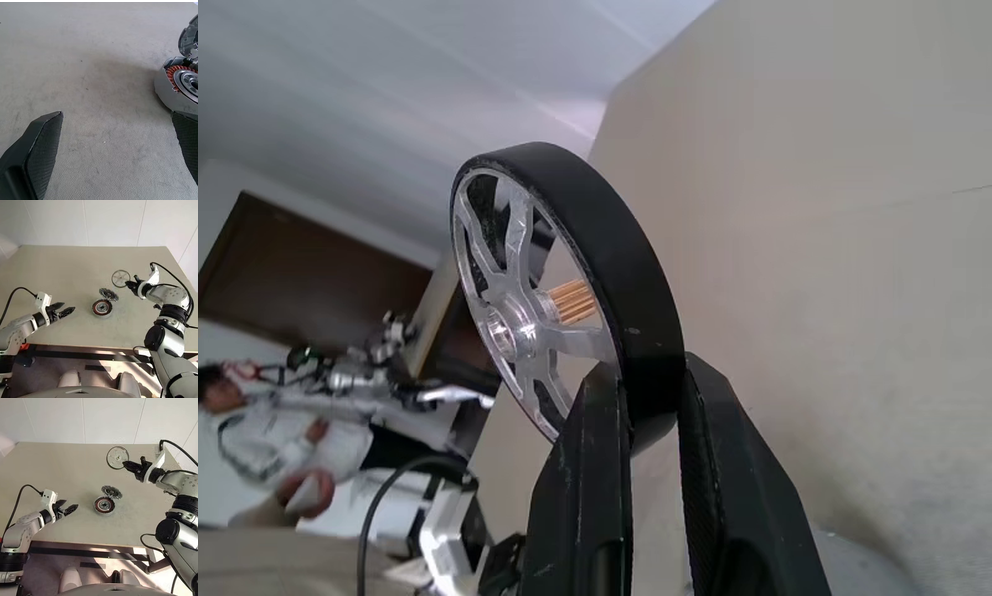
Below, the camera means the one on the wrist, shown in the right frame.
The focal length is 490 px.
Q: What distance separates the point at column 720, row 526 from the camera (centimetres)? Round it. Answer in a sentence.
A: From the viewpoint of this photo, the point at column 720, row 526 is 6 centimetres away.
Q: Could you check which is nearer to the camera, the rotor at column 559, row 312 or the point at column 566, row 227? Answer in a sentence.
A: Looking at the rotor at column 559, row 312 and the point at column 566, row 227, what sits nearer the lens is the point at column 566, row 227.
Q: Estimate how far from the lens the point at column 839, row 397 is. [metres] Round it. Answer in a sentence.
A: The camera sees the point at column 839, row 397 at a depth of 0.27 metres.
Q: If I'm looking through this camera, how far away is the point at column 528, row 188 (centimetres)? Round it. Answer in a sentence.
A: The distance from the camera to the point at column 528, row 188 is 10 centimetres.
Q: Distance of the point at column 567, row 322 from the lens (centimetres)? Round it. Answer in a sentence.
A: The depth of the point at column 567, row 322 is 13 centimetres.
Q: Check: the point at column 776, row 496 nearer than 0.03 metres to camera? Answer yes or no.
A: no
